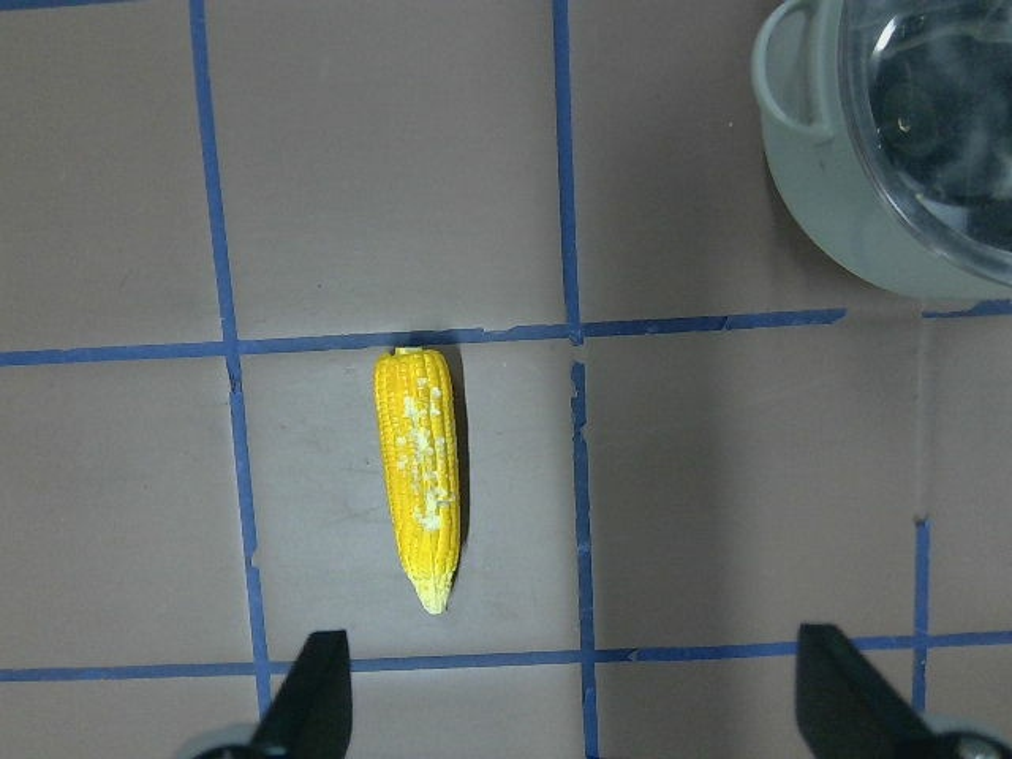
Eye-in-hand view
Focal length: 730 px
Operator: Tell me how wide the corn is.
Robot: about 47 mm
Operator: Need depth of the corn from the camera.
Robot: about 460 mm
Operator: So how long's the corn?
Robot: about 181 mm
